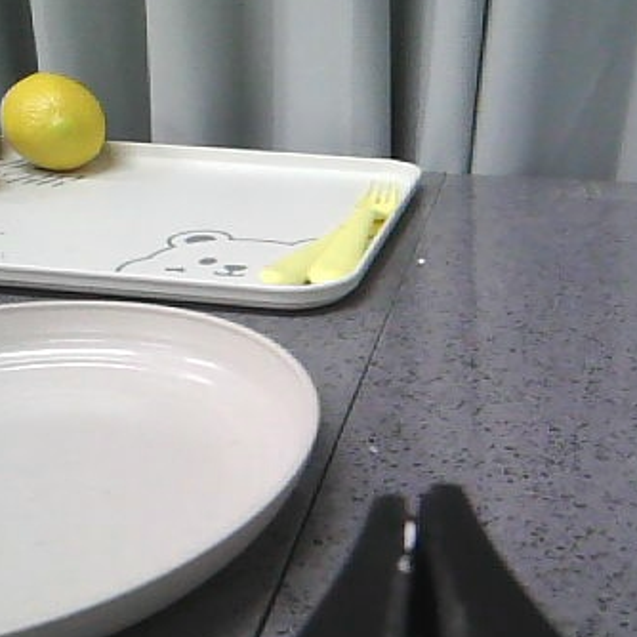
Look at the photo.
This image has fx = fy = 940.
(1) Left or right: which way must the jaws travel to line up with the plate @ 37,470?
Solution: left
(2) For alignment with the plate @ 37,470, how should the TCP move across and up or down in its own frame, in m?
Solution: 0.125 m left, then 0.088 m down
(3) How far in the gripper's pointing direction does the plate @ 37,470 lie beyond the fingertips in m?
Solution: approximately 0.170 m
